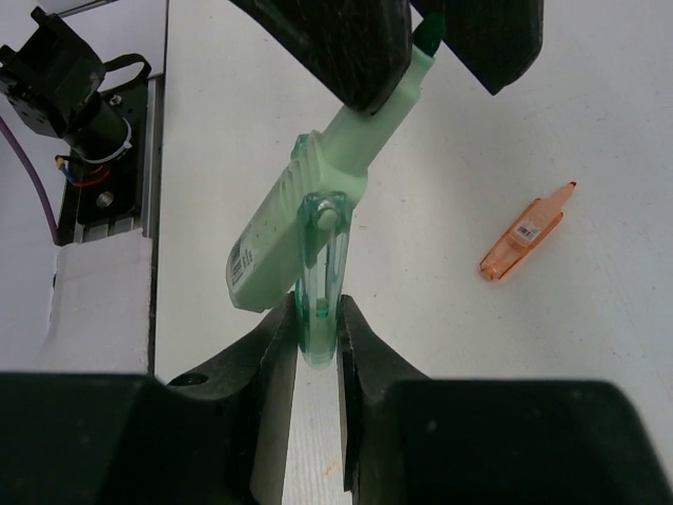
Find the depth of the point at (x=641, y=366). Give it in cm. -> 28.9 centimeters
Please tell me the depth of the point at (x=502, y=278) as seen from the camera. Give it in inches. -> 13.1 inches
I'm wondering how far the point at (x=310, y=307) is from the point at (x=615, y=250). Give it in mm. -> 312 millimeters
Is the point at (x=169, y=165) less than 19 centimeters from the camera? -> no
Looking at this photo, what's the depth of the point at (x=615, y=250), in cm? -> 32.6 centimeters
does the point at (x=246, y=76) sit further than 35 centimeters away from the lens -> yes
